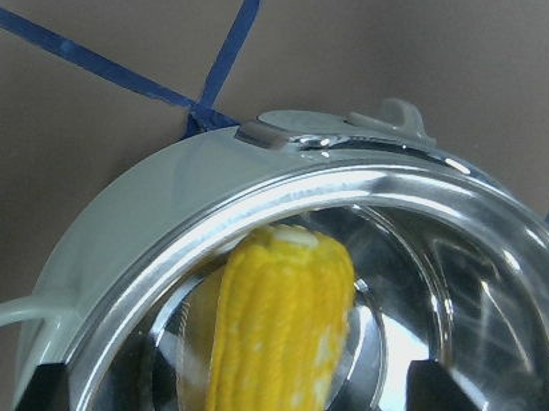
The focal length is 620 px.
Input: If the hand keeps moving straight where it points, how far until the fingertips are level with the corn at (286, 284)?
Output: 8.4 cm
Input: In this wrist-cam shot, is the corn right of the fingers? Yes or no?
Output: yes
